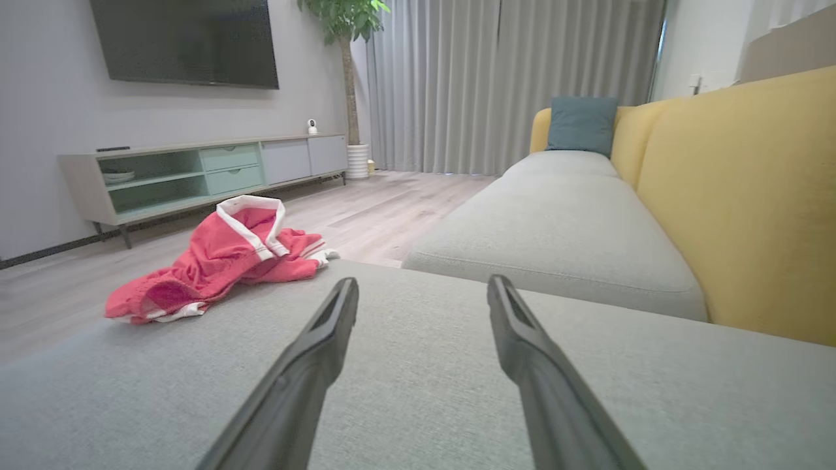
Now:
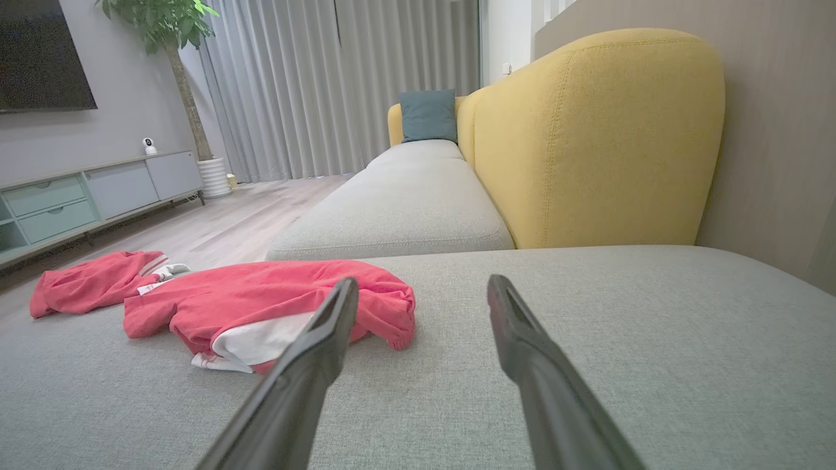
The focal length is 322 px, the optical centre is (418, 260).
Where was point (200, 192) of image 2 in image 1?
[343, 172]
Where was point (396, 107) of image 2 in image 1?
[545, 111]
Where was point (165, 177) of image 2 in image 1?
[320, 155]
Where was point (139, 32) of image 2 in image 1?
[322, 25]
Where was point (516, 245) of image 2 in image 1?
[710, 316]
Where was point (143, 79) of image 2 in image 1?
[318, 67]
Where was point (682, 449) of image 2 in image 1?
out of view
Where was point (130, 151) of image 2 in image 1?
[296, 129]
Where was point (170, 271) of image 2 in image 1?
[326, 257]
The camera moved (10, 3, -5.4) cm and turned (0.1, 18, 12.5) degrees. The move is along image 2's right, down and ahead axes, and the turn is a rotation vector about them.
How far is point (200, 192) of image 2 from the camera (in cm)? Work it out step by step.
Match in image 1: (343, 172)
Lens distortion: small
Corrected for the turn = (343, 172) rotated by (-0.1, -18, -12.5) degrees = (203, 193)
Disparity in x = 203 - 200 = 3 px, too small to triangulate
Estimated depth ≈ 294.3 cm
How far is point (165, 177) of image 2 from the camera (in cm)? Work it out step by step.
Match in image 1: (320, 155)
Lens distortion: small
Corrected for the turn = (320, 155) rotated by (-0.1, -18, -12.5) degrees = (168, 177)
Disparity in x = 168 - 165 = 3 px, too small to triangulate
Estimated depth ≈ 252.0 cm
